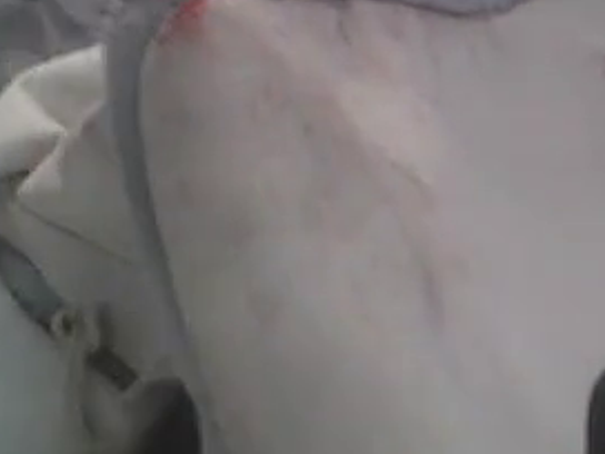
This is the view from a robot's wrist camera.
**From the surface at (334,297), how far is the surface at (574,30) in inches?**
~4 inches

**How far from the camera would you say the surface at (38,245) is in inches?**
~9 inches

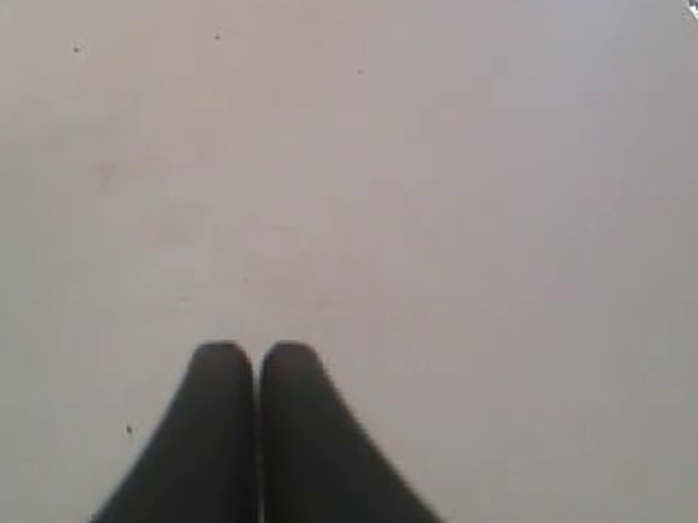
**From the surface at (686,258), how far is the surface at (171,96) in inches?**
~11 inches

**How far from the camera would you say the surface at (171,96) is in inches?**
~23 inches

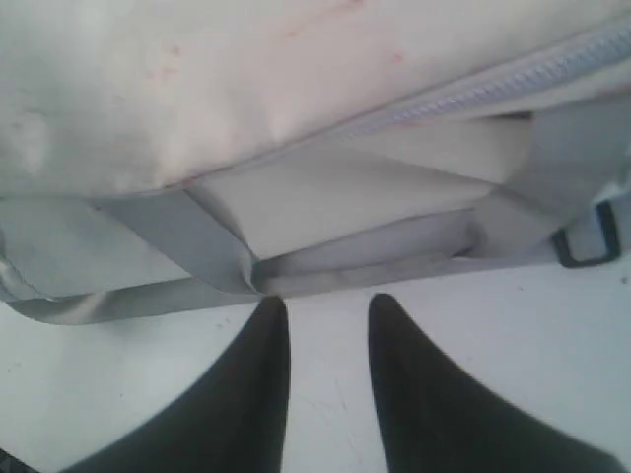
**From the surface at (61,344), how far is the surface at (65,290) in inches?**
~6 inches

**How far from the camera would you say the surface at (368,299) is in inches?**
~12 inches

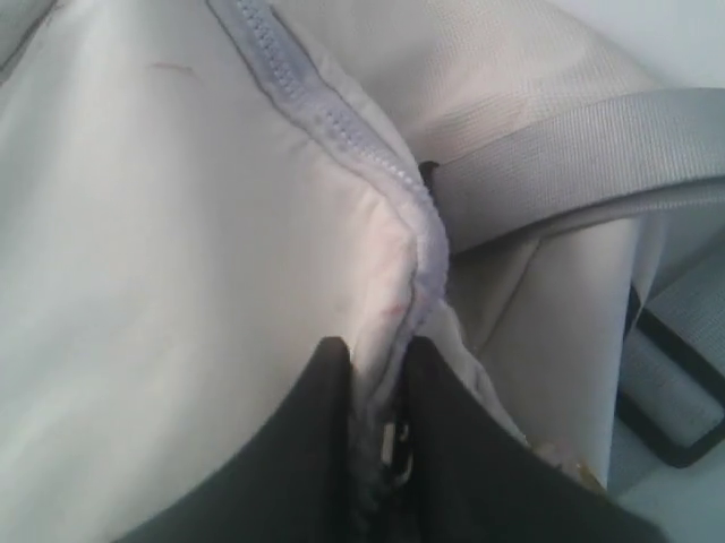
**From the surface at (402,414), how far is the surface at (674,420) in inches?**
~4 inches

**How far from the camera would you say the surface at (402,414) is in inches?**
~4 inches

